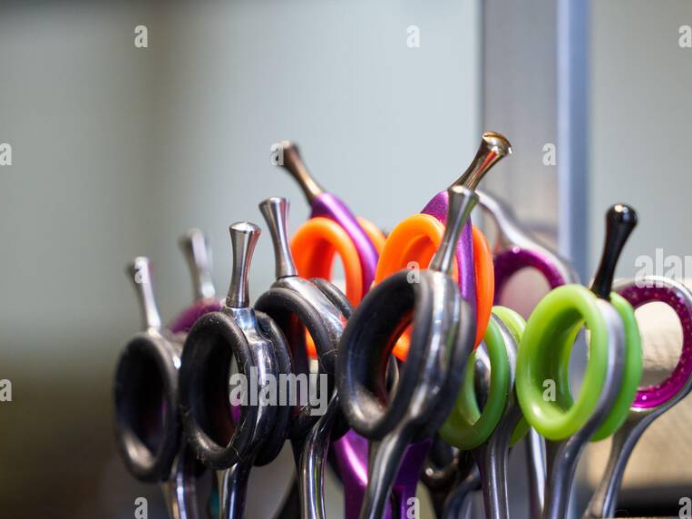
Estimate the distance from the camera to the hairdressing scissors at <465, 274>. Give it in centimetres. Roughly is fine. 34 centimeters
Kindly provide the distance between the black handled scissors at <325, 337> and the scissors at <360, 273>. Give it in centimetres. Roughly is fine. 4 centimeters
